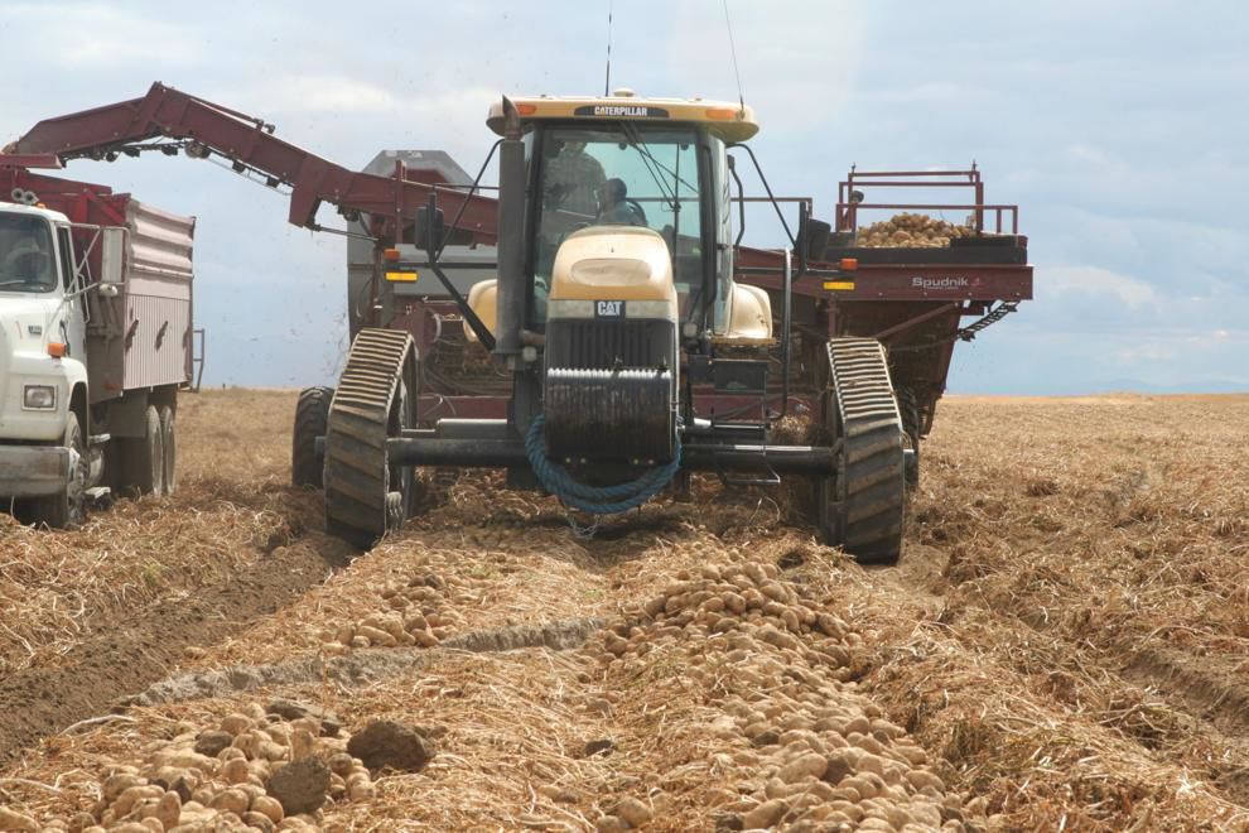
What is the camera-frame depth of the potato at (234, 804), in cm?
1001.6
